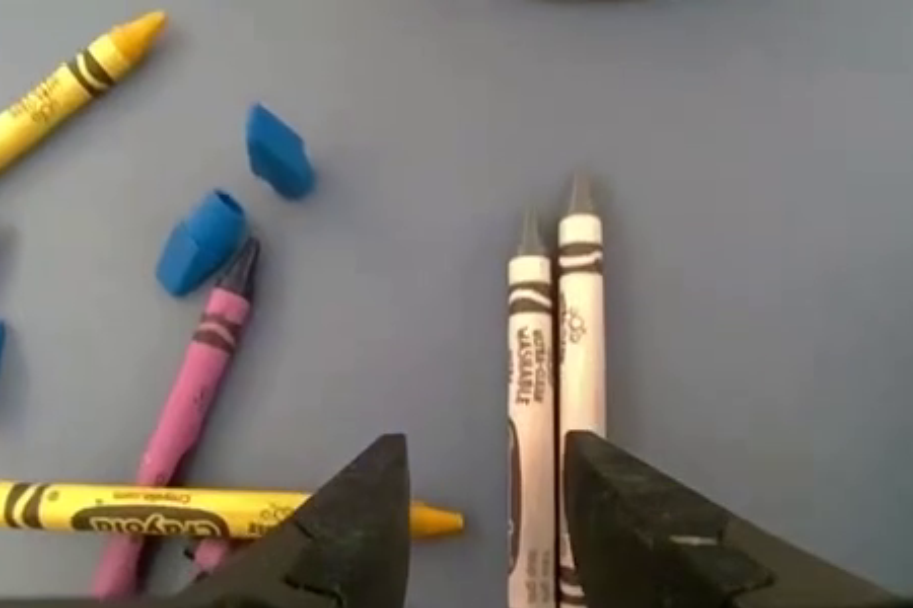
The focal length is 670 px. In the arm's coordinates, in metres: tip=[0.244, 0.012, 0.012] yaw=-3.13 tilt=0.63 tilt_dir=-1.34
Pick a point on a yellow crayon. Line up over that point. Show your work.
Yellow crayon: at (181, 505)
Where the gripper would land: (494, 487)
Error right in the picture: about -0.060 m
Error up in the picture: about -0.004 m
Picture right, in the arm's axes = (cos(yaw), sin(yaw)) = (cos(-3.13), sin(-3.13)) = (-1.000, -0.012)
Picture up, in the arm's axes = (-sin(yaw), cos(yaw)) = (0.012, -1.000)
Move = error right * picture right + error up * picture up = -0.060 * (-1.000, -0.012) + (-0.004) * (0.012, -1.000) = (0.060, 0.005) m
New position = tip + move = (0.244, 0.012) + (0.060, 0.005) = (0.304, 0.017) m
Distance to move = sqrt(0.060^2 + 0.005^2) = 0.060 m
Lined up before moving (within 0.02 m)? 0.060 >= 0.02, so no
